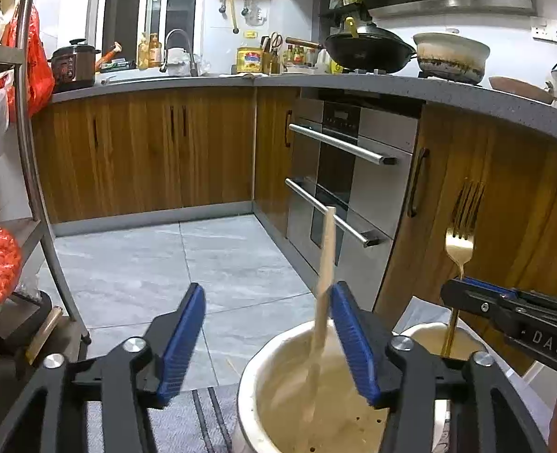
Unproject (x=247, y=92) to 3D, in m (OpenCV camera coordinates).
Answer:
(-0.156, -0.683, 1.345)

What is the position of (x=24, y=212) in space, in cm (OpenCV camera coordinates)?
(-117.0, -5.9, 93.2)

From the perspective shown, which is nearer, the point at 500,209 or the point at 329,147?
the point at 500,209

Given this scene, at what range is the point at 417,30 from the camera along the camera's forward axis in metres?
0.96

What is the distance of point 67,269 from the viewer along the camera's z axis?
105.9cm

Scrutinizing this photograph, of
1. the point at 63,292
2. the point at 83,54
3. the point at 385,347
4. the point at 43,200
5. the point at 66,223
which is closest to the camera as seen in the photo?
the point at 385,347

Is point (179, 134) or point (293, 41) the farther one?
point (179, 134)

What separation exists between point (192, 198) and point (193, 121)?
41.4cm

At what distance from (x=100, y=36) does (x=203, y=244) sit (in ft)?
5.36

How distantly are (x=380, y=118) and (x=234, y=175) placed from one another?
1035 millimetres

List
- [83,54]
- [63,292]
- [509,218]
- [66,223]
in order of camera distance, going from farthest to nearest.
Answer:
1. [66,223]
2. [83,54]
3. [63,292]
4. [509,218]

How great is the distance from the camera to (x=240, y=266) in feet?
4.07

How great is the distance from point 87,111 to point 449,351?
1.51 meters

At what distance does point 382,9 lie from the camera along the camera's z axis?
1.02 m

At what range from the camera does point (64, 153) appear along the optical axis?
3.590 ft

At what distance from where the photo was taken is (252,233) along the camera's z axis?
1505 millimetres

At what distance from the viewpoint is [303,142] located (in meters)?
0.99

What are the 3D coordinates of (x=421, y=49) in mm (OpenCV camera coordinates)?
(422, -507, 637)

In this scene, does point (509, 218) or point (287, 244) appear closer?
point (509, 218)

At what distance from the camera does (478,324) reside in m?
0.42

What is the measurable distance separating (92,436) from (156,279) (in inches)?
40.09

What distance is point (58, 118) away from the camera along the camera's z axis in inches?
39.58

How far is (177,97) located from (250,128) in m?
0.42
